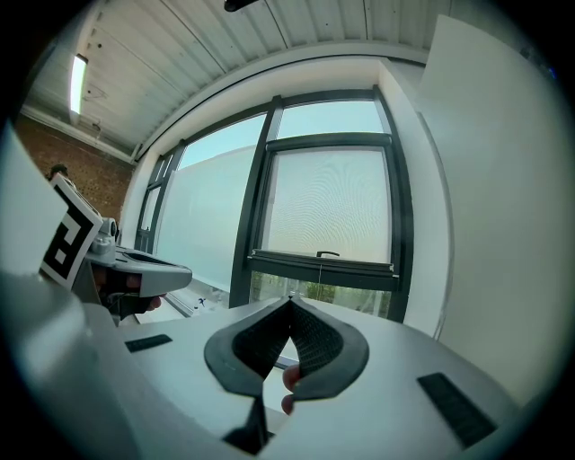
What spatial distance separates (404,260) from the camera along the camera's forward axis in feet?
1.701

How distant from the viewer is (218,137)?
4.262ft

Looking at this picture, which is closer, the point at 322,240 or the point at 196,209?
the point at 322,240

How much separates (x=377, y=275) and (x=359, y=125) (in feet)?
3.423

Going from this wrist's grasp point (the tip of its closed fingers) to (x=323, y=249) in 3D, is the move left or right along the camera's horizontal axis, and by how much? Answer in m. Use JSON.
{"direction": "right", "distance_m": 0.195}

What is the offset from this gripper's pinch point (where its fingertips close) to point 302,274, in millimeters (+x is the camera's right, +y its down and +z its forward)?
(69, 180, 589)

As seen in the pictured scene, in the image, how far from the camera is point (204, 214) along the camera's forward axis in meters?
1.101

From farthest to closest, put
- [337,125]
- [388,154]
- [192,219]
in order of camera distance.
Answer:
[192,219] > [337,125] > [388,154]

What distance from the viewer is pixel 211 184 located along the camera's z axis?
1139 mm

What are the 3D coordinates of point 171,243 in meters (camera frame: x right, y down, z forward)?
(-1.356, 0.154, 1.245)

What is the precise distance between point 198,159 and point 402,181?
197.2cm

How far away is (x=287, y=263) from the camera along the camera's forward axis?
725 millimetres

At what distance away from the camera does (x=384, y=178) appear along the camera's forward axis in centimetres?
70.8

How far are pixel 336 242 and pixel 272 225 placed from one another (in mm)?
410

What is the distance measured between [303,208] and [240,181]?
0.572 metres

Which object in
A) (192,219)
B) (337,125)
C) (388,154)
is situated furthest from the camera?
(192,219)

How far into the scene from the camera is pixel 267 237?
0.869 metres

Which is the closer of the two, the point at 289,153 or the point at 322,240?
the point at 322,240

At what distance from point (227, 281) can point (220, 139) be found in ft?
4.896

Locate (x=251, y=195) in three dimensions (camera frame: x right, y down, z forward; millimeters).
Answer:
(-252, -223, 832)

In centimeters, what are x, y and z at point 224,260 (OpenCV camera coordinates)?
(-49.6, 22.3, 94.3)

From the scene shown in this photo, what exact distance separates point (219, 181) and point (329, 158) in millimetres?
943

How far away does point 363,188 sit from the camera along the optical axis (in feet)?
2.430

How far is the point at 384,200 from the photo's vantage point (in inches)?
27.18

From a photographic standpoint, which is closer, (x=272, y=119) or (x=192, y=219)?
(x=272, y=119)

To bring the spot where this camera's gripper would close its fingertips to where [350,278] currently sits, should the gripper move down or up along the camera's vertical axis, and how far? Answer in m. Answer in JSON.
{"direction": "down", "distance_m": 0.188}

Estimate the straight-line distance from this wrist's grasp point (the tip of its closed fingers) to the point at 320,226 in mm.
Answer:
700
